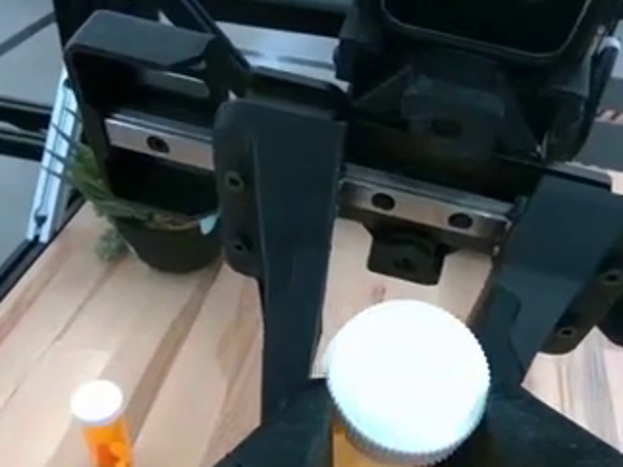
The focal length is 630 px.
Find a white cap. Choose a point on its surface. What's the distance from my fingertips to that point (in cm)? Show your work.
Where the fingertips would meet: at (400, 405), depth ~ 10.9 cm
White cap: at (404, 354), depth ~ 10.1 cm
Ahead = object depth - fingertip depth = 10.1 - 10.9 = -0.8 cm
Right of the fingertips ~ 0.0 cm
Down from the fingertips ~ -1.0 cm
Total distance = sqrt(ahead**2 + right**2 + down**2) = sqrt((-0.8)**2 + 0.0**2 + (-1.0)**2) = 1.3 cm
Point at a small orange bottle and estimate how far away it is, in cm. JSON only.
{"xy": [95, 404], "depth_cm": 33.0}
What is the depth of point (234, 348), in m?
0.449
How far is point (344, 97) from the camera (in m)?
0.146
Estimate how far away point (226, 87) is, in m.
0.155
